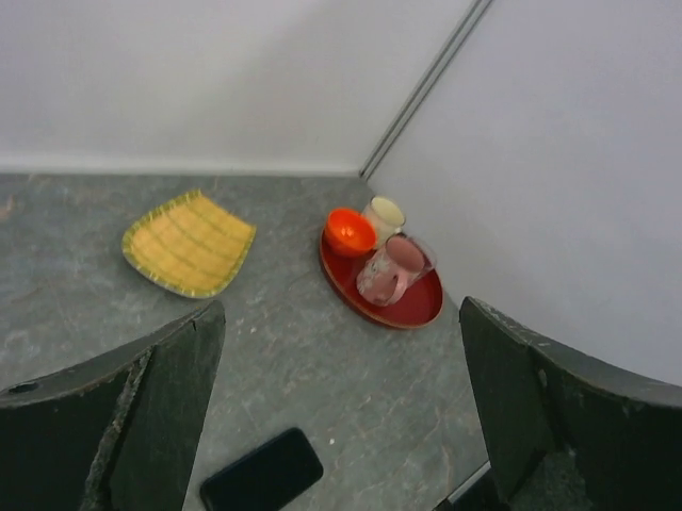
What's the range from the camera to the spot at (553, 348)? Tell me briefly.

The camera is 97 mm from the spot at (553, 348).

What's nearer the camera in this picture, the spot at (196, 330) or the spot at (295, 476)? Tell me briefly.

That's the spot at (196, 330).

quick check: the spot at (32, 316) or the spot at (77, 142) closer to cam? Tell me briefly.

It's the spot at (32, 316).

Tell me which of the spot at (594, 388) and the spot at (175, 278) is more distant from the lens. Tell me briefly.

I think the spot at (175, 278).

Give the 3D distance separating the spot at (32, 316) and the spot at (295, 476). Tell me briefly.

approx 383 mm

